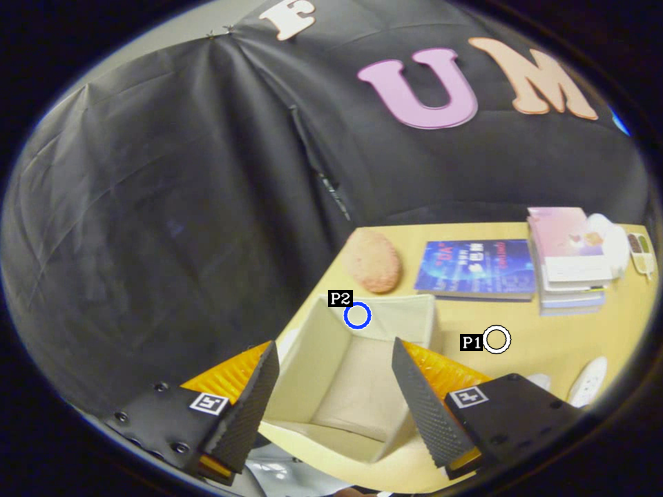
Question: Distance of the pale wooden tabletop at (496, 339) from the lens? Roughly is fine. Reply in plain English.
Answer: The distance from the camera to the pale wooden tabletop at (496, 339) is 297 millimeters.

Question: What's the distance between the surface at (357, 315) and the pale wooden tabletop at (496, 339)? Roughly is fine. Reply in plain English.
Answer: As the crow flies, the surface at (357, 315) to the pale wooden tabletop at (496, 339) is 271 millimeters.

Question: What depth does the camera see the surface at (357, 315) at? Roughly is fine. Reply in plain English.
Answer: The distance from the camera to the surface at (357, 315) is 369 millimeters.

